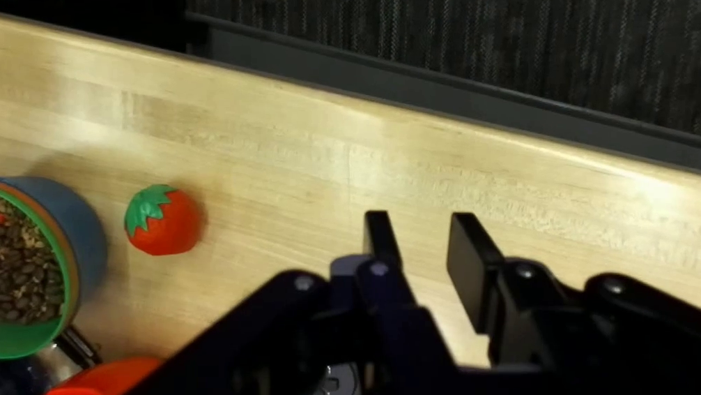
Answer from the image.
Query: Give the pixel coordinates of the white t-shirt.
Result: No white t-shirt in view.
Query: Which of these is closer to the viewer: the wooden tabletop near (317, 178) or pixel (690, 89)?
Result: wooden tabletop near (317, 178)
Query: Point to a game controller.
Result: No game controller visible.
